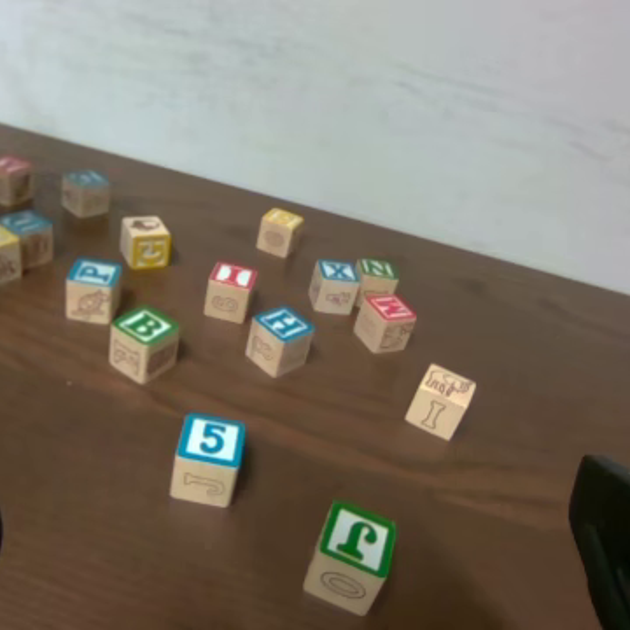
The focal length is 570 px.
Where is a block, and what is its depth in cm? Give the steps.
Position in the image: (349, 569)
Edges: (318, 545), (388, 572)
Size in the image = √((388 - 318)² + (572 - 545)²) = 75 px
Actual size ≈ 3.1 cm
Depth = focal length · actual size / size in the image = 570 · 3.1 / 75 = 23.6 cm
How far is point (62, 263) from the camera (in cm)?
43.1
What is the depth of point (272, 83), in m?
0.558
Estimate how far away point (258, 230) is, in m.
0.540
